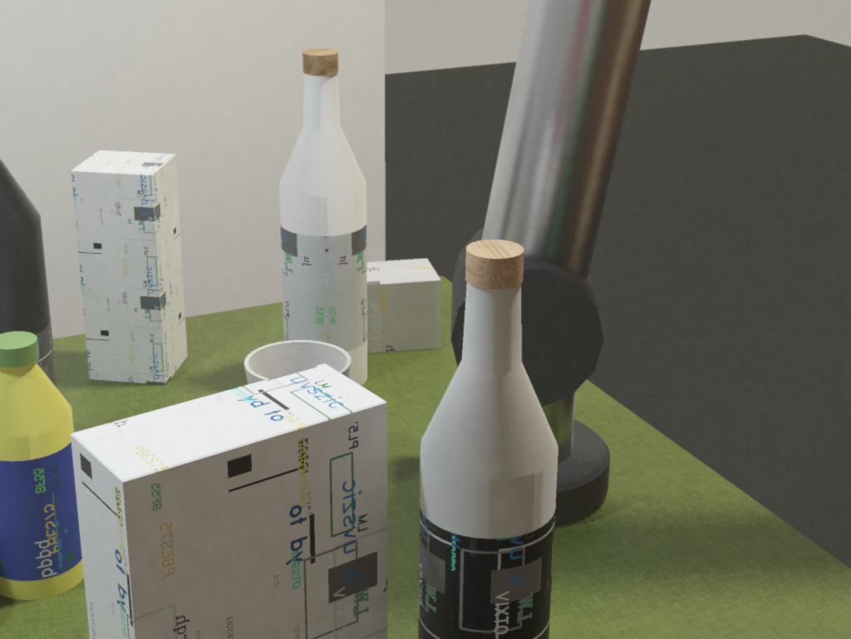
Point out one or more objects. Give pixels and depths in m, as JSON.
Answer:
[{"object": "bottle", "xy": [488, 474], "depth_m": 0.749}]

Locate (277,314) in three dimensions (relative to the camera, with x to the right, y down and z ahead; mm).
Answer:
(-152, -6, 1457)

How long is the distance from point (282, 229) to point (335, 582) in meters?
0.510

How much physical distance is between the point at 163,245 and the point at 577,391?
394mm

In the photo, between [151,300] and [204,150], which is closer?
[151,300]

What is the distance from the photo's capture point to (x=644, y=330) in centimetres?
345.4

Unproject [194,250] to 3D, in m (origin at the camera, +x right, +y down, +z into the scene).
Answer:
(-0.264, -0.079, 1.621)

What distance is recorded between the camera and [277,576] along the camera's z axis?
0.767 m

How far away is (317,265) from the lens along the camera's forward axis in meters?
1.233

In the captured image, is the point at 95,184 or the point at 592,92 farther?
the point at 95,184

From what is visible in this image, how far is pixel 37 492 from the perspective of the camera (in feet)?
3.096

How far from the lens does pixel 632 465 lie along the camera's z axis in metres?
1.160

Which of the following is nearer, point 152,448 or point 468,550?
point 152,448

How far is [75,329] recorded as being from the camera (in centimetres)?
159.1

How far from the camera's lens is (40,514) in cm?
95.0

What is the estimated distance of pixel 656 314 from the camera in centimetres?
355.5

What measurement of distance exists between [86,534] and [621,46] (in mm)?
479

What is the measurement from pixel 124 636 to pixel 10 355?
0.259 meters
